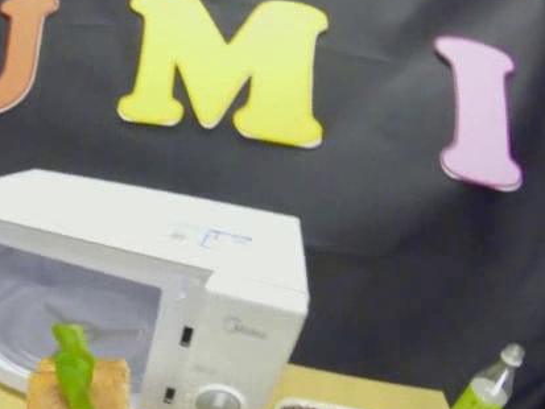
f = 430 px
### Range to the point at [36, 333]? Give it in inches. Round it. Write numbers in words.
Nineteen inches

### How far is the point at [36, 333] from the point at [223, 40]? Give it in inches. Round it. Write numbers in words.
Twenty-five inches

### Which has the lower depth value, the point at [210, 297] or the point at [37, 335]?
The point at [210, 297]

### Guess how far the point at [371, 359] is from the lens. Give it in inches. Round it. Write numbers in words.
Thirty-one inches

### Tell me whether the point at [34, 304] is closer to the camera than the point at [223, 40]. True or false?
True

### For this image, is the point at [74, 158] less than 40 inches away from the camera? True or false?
True

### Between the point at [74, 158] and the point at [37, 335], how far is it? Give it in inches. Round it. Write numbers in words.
Sixteen inches

